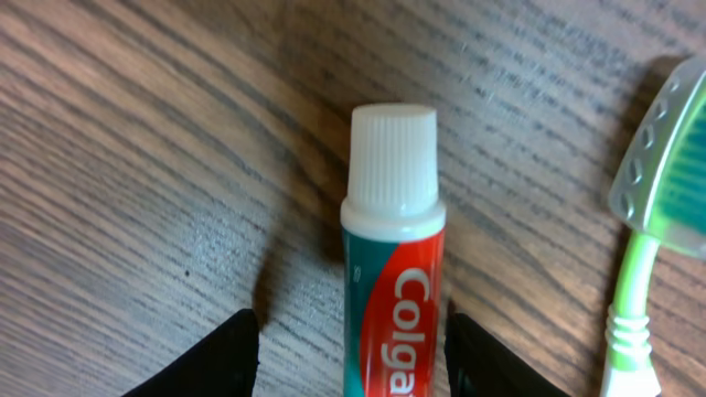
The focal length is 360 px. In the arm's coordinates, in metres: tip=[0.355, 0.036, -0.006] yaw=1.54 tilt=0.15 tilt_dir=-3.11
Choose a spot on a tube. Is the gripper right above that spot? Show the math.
Tube: pixel (393, 210)
Spot straight below the gripper: (349, 326)
Error right in the image ≈ 0.008 m
Error up in the image ≈ 0.040 m
Image right, in the arm's axes = (cos(yaw), sin(yaw)) = (cos(1.54), sin(1.54)) = (0.031, 1.000)
Image up, in the arm's axes = (-sin(yaw), cos(yaw)) = (-1.000, 0.031)
Move = error right * image right + error up * image up = 0.008 * (0.031, 1.000) + 0.040 * (-1.000, 0.031) = (-0.040, 0.009) m
Goal = tip + move = (0.355, 0.036) + (-0.040, 0.009) = (0.315, 0.045) m
Distance to move = sqrt((-0.040)^2 + 0.009^2) = 0.041 m
Lined up (within 0.02 m)? 0.041 >= 0.02, so no
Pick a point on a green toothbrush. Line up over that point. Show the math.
Green toothbrush: pixel (658, 191)
Spot straight below the gripper: (349, 326)
Error right in the image ≈ 0.063 m
Error up in the image ≈ 0.042 m
Image right, in the arm's axes = (cos(yaw), sin(yaw)) = (cos(1.54), sin(1.54)) = (0.031, 1.000)
Image up, in the arm's axes = (-sin(yaw), cos(yaw)) = (-1.000, 0.031)
Move = error right * image right + error up * image up = 0.063 * (0.031, 1.000) + 0.042 * (-1.000, 0.031) = (-0.040, 0.064) m
Goal = tip + move = (0.355, 0.036) + (-0.040, 0.064) = (0.315, 0.100) m
Distance to move = sqrt((-0.040)^2 + 0.064^2) = 0.075 m
Lined up already (within 0.02 m)? 0.075 >= 0.02, so no
